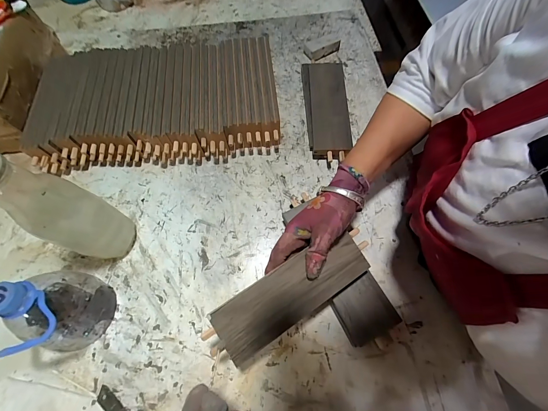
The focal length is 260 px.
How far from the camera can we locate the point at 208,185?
458 mm

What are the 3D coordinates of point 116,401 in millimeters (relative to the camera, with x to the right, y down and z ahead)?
(-199, 248, 331)

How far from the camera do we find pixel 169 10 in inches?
27.57

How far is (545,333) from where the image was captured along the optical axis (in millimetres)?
189

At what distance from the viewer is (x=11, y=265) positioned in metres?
0.402

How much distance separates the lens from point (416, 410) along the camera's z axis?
1.080 feet

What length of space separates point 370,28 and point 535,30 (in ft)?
1.592

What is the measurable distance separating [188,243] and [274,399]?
0.244m

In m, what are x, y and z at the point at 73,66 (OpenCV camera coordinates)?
(-0.367, -0.254, 0.481)

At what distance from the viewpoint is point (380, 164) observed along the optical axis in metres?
0.340

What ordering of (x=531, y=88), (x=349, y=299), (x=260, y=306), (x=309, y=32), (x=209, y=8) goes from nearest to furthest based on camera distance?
(x=531, y=88)
(x=260, y=306)
(x=349, y=299)
(x=309, y=32)
(x=209, y=8)

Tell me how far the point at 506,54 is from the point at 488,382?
1.250 ft

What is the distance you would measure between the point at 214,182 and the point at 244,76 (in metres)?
0.200

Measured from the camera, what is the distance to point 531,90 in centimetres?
19.0

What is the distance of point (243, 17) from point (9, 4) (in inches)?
17.62

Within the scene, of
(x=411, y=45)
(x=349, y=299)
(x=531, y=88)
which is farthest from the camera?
(x=411, y=45)

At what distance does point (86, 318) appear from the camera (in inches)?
13.56

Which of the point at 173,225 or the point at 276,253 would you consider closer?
the point at 276,253

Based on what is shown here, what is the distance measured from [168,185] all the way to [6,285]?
241 millimetres

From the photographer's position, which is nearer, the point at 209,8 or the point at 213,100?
the point at 213,100

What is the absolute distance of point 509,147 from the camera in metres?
0.207

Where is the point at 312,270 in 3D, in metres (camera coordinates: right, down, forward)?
(0.045, 0.078, 0.315)

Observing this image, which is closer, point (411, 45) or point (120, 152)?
point (120, 152)
